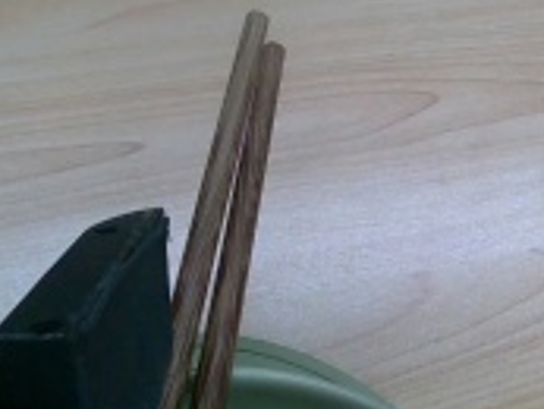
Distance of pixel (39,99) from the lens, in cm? roughly 21.1 centimeters
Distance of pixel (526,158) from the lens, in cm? roughly 22.2 centimeters
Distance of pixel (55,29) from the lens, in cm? roughly 22.3 centimeters
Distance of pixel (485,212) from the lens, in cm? roughly 21.1 centimeters
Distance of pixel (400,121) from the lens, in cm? roughly 22.2 centimeters
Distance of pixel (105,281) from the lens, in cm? roughly 7.8 centimeters
